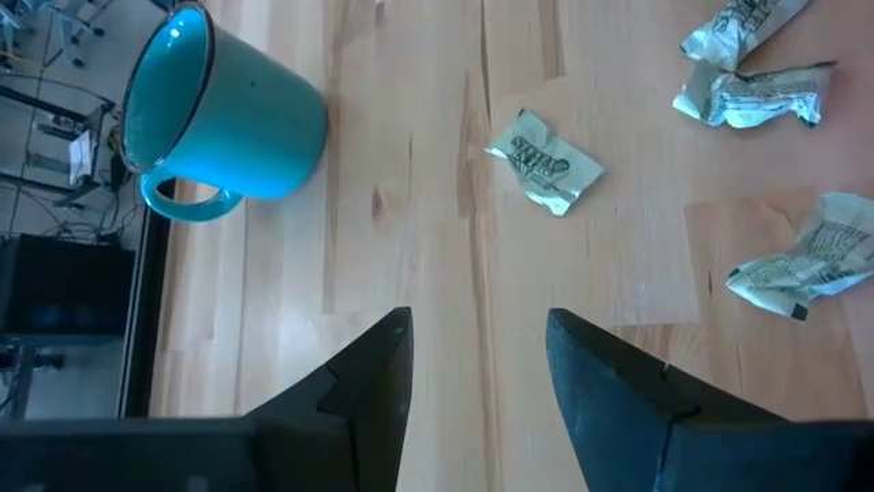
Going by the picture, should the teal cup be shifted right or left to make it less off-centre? right
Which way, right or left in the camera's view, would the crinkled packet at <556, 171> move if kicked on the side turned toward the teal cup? right
